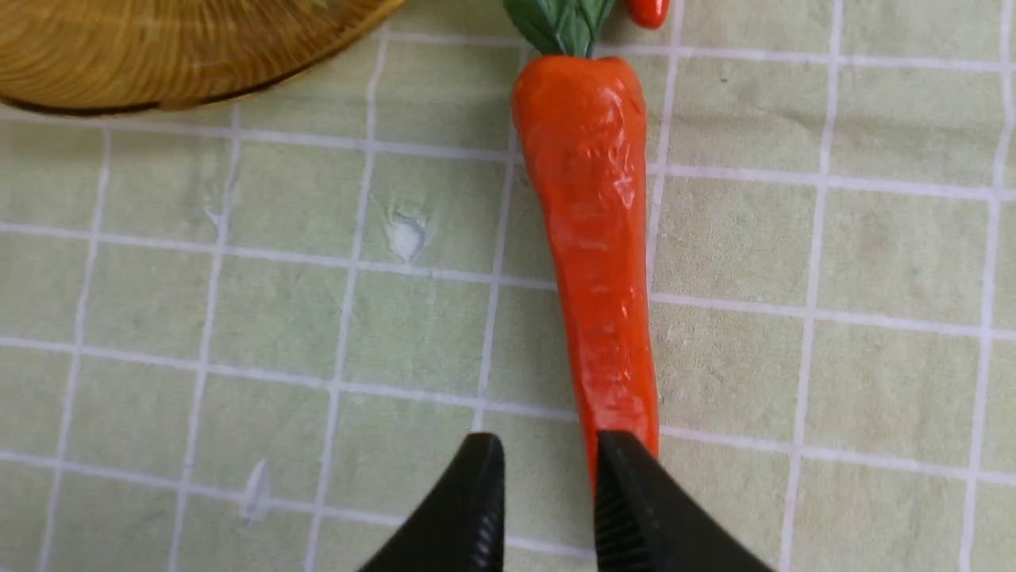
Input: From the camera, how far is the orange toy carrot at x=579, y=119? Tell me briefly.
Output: Somewhere near 194 mm.
